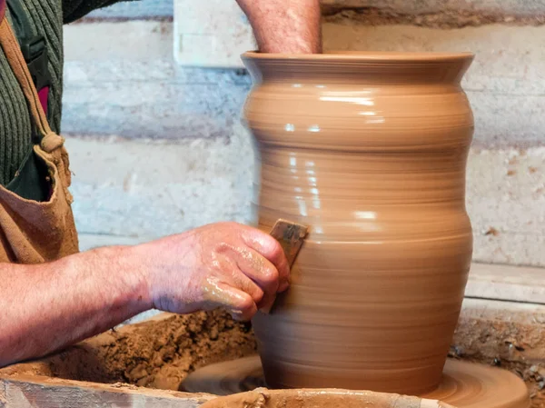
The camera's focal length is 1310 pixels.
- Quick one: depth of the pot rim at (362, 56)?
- Depth: 48.3 inches.
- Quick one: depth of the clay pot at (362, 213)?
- Depth: 48.7 inches.
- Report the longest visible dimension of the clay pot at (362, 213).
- Looks like 12.5 inches.
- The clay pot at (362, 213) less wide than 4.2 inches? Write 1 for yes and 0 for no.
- 0
